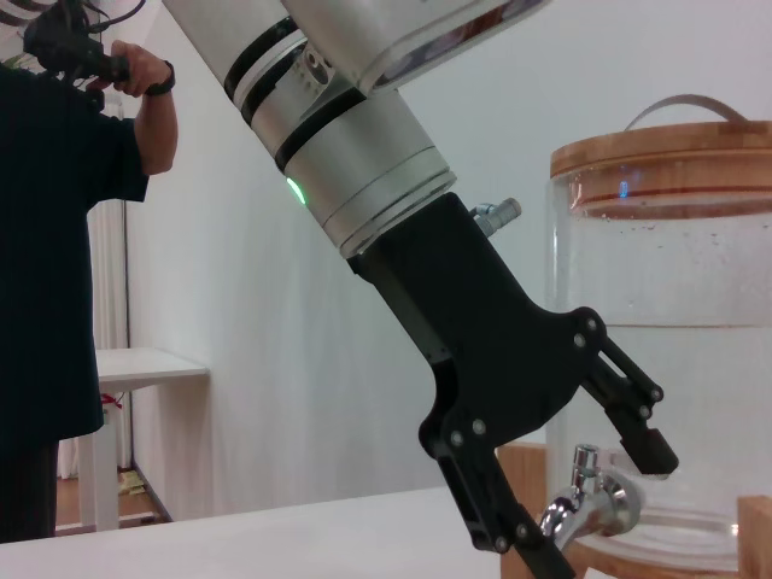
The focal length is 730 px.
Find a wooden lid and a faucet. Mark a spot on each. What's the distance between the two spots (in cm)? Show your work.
Wooden lid: at (653, 144), depth ≈ 36.7 cm
Faucet: at (601, 501), depth ≈ 37.2 cm
Difference across the image ≈ 18.1 cm
Depth difference = 37.2 - 36.7 = 0.5 cm
Distance = √(difference across the image² + depth difference²) = √(18.1² + 0.5²) = 18.1 cm
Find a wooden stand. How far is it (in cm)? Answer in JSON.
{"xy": [524, 461], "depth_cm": 46.7}
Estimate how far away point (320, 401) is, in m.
1.36
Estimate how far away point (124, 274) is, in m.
3.07
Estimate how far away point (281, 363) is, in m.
1.54
